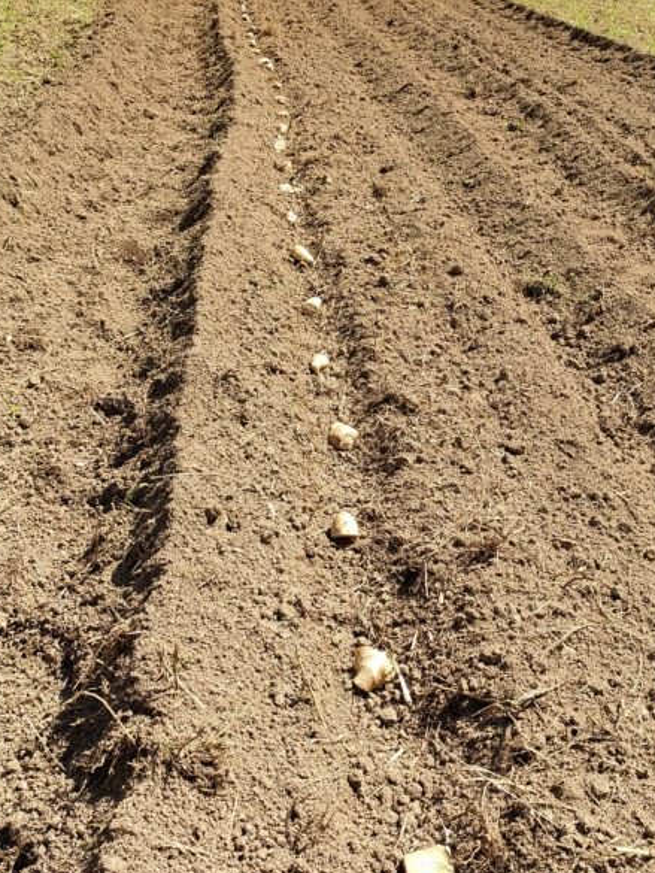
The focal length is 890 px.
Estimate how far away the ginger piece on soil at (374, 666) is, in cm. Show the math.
Endpoints: (370, 644), (370, 693)
True size ≈ 12.2 cm
Apparent size = 693 - 644 = 49 px
Distance from the camera = focal length * true size / apparent size = 890 * 12.2 / 49 = 221.6 cm
